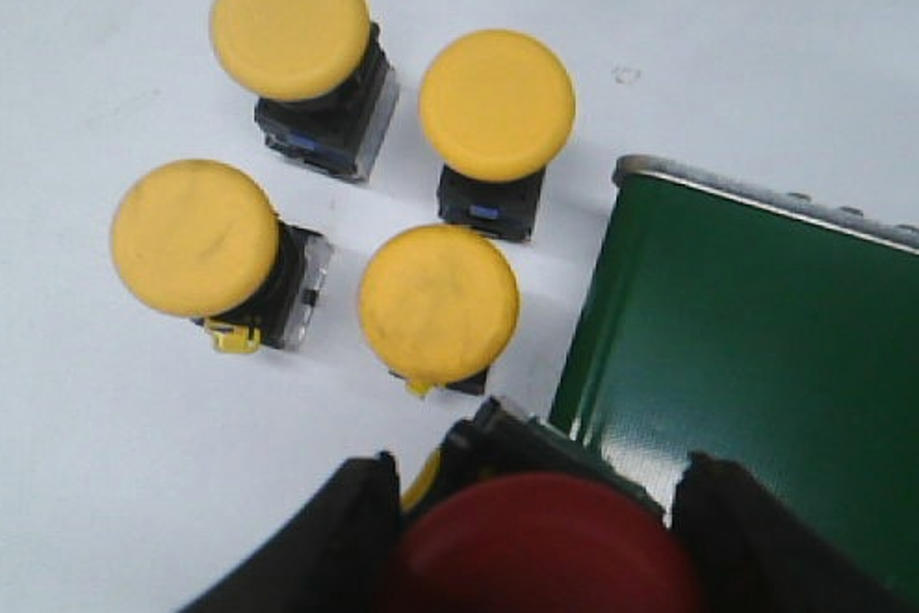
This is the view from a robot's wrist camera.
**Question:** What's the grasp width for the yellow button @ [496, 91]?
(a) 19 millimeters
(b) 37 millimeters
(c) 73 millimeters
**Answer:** b

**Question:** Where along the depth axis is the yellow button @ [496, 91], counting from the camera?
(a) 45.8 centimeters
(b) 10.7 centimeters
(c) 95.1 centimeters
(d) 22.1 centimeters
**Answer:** d

